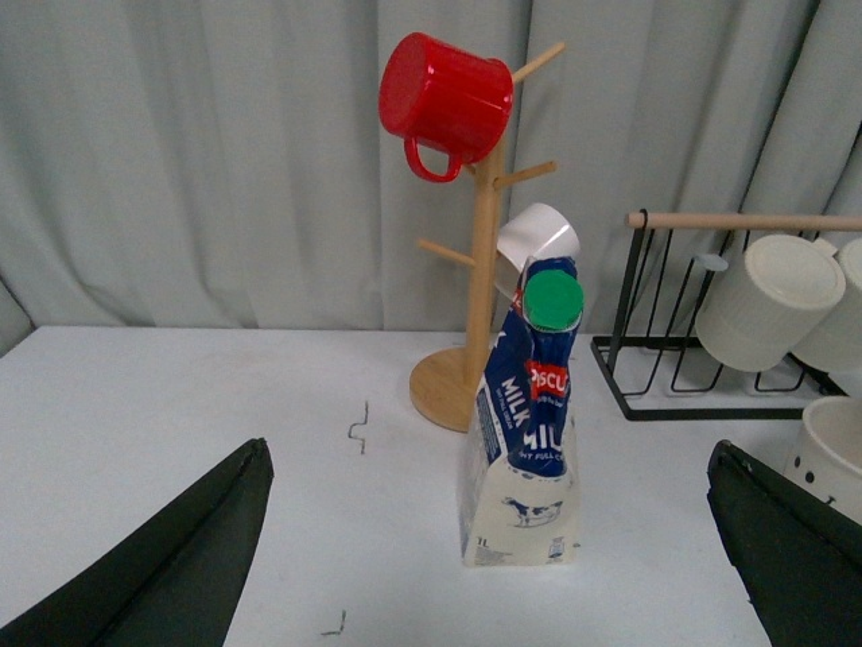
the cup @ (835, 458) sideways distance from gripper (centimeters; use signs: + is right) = 24.9
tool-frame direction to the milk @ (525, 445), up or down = down
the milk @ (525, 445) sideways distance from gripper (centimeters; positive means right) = 3.7
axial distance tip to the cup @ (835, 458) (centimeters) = 17.5
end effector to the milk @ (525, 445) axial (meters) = 0.118
